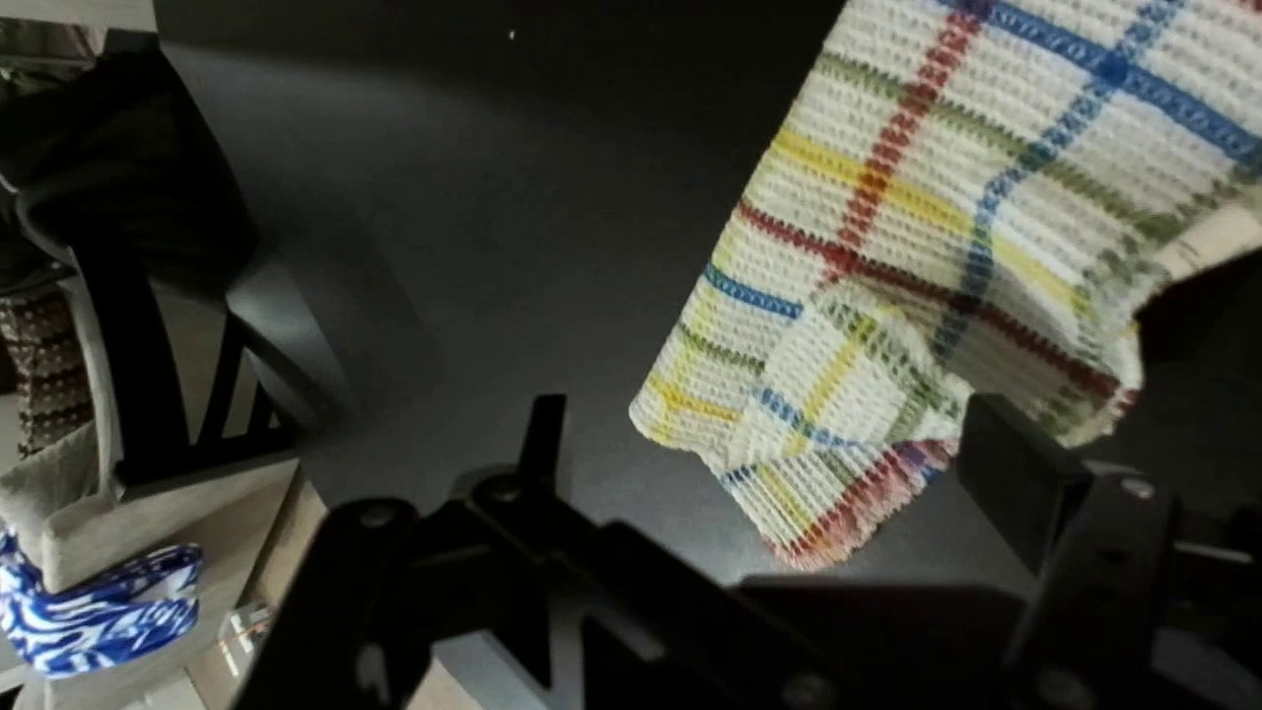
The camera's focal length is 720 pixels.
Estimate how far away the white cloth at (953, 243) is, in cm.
22.0
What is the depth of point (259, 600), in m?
2.97
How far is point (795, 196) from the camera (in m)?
0.25
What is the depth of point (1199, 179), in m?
0.20
